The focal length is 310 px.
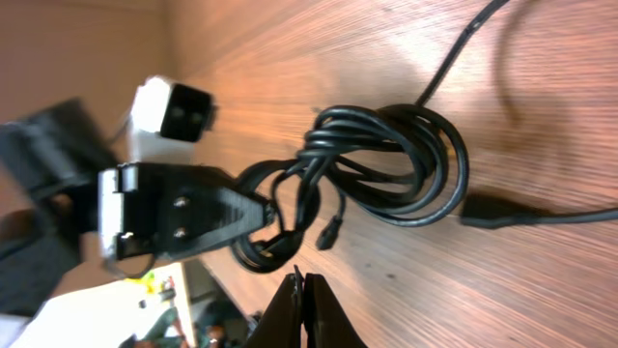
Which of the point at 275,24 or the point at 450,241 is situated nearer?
the point at 450,241

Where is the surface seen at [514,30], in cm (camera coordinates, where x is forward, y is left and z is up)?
(17.4, -11.7, 8.0)

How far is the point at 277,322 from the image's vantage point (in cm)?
6.4

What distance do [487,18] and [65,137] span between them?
0.303m

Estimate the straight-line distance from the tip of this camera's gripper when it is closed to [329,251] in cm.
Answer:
28.0

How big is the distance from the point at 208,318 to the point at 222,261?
6.185ft

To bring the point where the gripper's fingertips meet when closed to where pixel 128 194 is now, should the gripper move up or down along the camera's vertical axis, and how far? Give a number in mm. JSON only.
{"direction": "up", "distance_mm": 21}

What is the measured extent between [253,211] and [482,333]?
0.188m

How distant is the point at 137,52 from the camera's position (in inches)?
29.86

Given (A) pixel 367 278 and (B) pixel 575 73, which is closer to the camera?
(B) pixel 575 73

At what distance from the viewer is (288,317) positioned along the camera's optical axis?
66 mm

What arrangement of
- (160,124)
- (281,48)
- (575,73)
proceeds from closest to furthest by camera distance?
(575,73) < (160,124) < (281,48)

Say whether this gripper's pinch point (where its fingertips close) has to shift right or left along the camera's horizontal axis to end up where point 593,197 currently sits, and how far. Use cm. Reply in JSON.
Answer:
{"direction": "right", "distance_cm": 14.8}

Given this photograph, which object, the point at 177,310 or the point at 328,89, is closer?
the point at 328,89

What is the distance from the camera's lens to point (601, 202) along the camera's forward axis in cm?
15.8

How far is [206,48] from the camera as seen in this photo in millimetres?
570

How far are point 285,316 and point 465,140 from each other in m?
0.189

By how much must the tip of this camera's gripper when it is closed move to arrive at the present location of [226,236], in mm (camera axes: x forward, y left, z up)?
(105, 50, -5)

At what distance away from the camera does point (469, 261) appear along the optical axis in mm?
223

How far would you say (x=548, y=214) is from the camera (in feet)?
0.582

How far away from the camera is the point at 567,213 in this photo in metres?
0.170

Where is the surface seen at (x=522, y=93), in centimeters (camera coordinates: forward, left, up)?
(17.6, -12.3, 4.5)

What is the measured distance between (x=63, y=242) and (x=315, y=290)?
0.831 feet

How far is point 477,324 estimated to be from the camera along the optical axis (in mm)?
228

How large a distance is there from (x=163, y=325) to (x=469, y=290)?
253.2 centimetres

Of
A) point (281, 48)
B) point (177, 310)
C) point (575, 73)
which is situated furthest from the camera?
point (177, 310)

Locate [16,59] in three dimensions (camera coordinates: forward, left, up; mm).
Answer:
(643, 598, 235)
